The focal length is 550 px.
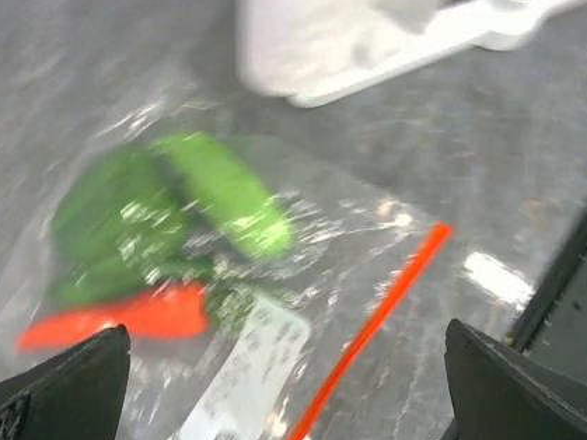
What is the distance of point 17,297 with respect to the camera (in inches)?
16.88

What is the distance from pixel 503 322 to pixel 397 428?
0.12 m

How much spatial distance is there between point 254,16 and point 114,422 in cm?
17.1

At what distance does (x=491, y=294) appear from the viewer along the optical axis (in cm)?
43.4

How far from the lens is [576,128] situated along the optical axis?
455 mm

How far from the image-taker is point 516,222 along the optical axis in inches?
17.43

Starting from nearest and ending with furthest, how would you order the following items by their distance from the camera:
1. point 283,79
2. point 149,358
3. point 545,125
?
point 283,79, point 149,358, point 545,125

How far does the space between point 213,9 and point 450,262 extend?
0.28 metres

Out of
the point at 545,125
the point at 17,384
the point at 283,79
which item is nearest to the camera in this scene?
the point at 17,384

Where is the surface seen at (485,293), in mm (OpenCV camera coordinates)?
(153, 59, 434)

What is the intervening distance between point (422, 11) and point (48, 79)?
29.8 cm

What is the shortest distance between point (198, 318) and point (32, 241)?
153mm

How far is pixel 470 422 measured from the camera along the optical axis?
123 millimetres

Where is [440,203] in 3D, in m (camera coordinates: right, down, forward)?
(0.118, -0.012, 0.444)

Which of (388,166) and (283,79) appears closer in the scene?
(283,79)

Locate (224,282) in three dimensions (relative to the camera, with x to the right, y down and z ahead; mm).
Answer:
(-53, 48, 421)

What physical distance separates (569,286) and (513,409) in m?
0.38

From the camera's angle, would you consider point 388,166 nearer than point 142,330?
No

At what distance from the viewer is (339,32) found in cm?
25.9

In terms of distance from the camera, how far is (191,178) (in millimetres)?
401

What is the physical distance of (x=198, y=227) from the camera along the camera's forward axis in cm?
40.8

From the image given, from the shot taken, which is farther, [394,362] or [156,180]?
[394,362]

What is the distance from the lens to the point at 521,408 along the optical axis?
95 millimetres
